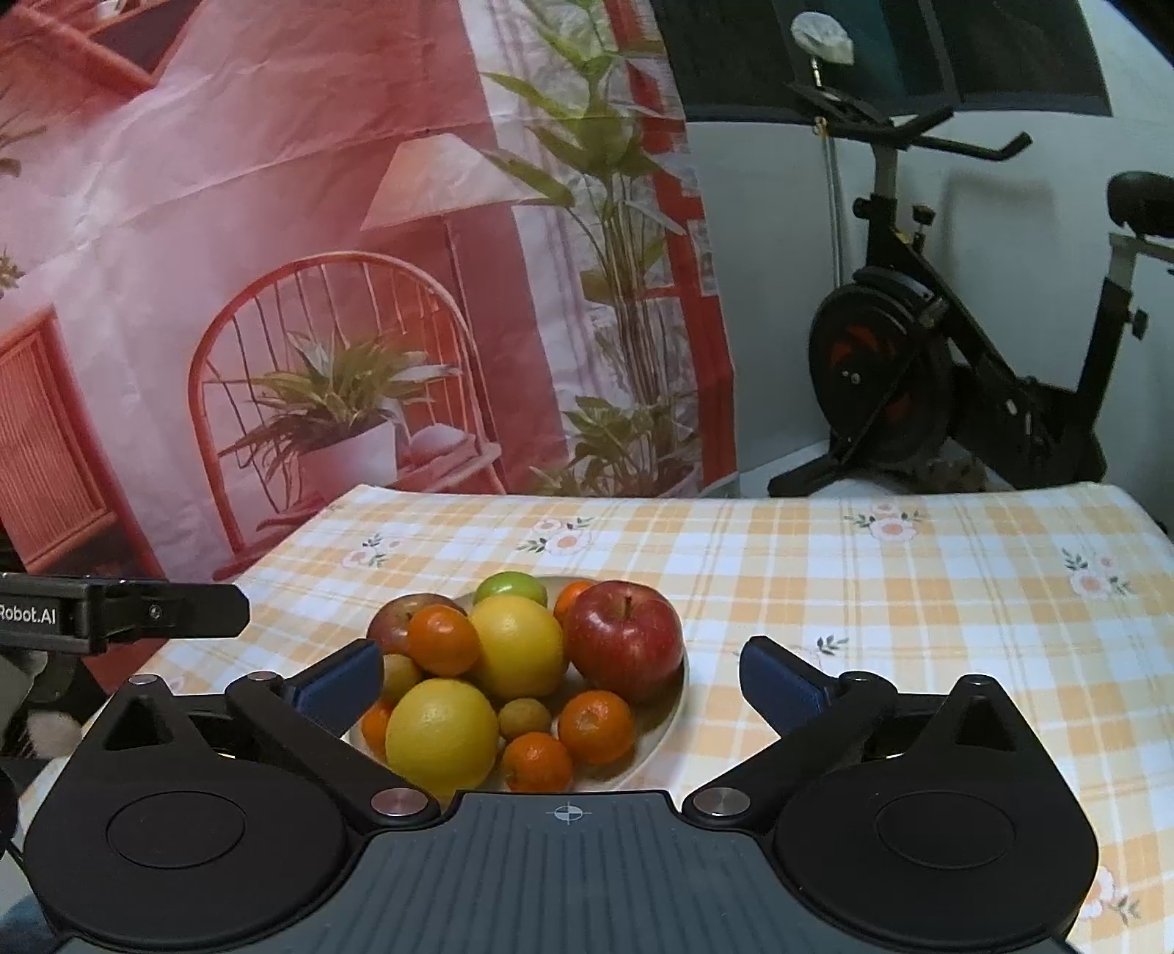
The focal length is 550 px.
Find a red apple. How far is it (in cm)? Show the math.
Pixel: (624, 639)
Endpoints: (567, 608), (680, 666)
Apparent span = sqrt((680 - 567)^2 + (666 - 608)^2) = 127 px
True span: about 6.6 cm
Distance from the camera = focal length * true span / apparent span = 550 * 6.6 / 127 = 28.6 cm
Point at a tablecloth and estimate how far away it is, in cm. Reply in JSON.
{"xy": [918, 624], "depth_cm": 27.6}
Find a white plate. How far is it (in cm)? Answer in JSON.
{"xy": [670, 723], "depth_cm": 24.1}
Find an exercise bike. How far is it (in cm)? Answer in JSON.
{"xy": [954, 382], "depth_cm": 93.9}
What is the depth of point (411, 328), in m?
0.70
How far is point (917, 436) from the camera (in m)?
1.08
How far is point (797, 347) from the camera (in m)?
1.40
